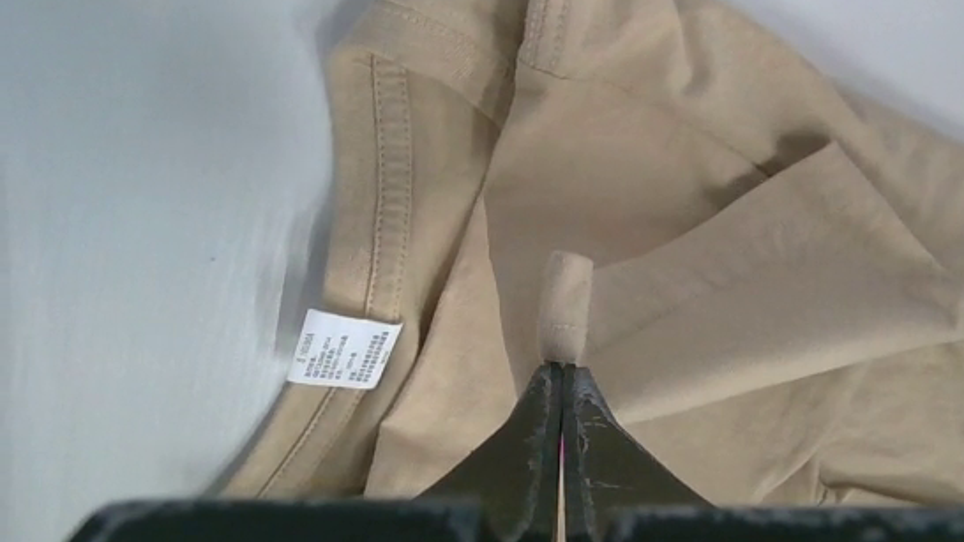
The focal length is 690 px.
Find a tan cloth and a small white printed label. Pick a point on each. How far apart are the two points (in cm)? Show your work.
Tan cloth: pixel (850, 313), depth ≈ 26.9 cm
Small white printed label: pixel (343, 352), depth ≈ 23.9 cm
Difference across the image ≈ 18.9 cm
Depth difference = 26.9 - 23.9 = 3.0 cm
Distance = √(difference across the image² + depth difference²) = √(18.9² + 3.0²) = 19.1 cm
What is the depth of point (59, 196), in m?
0.214
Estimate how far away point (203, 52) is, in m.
0.214
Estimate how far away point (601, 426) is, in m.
0.107
